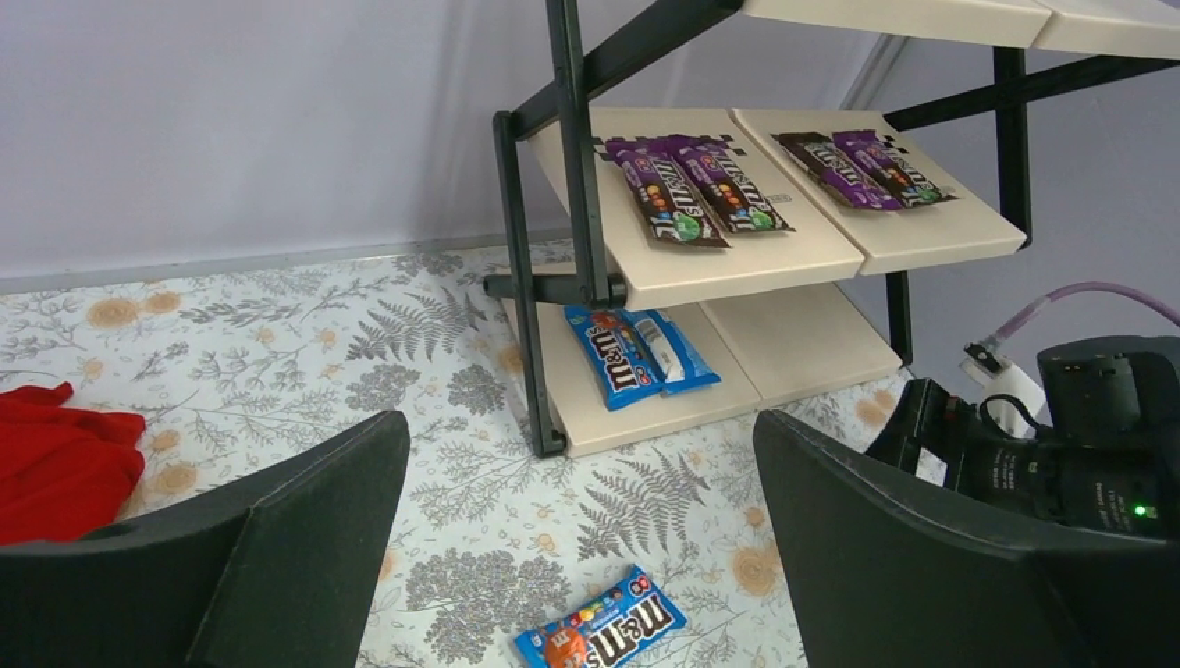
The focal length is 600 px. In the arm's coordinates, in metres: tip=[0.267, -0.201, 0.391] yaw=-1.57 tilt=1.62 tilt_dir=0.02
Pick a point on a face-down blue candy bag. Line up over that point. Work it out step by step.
Face-down blue candy bag: pixel (625, 619)
Spot straight below the gripper: below the picture
Error right in the picture ≈ 0.117 m
Error up in the picture ≈ 0.070 m
Picture right, in the arm's axes = (cos(yaw), sin(yaw)) = (cos(-1.57), sin(-1.57)) = (0.001, -1.000)
Picture up, in the arm's axes = (-sin(yaw), cos(yaw)) = (1.000, 0.001)
Move = error right · picture right + error up · picture up = 0.117 · (0.001, -1.000) + 0.070 · (1.000, 0.001) = (0.070, -0.117) m
Target = tip + move = (0.267, -0.201) + (0.070, -0.117) = (0.337, -0.318) m
Length of the move = √(0.070² + (-0.117)²) = 0.136 m
Lined up already (within 0.02 m)? 0.136 ≥ 0.02, so no
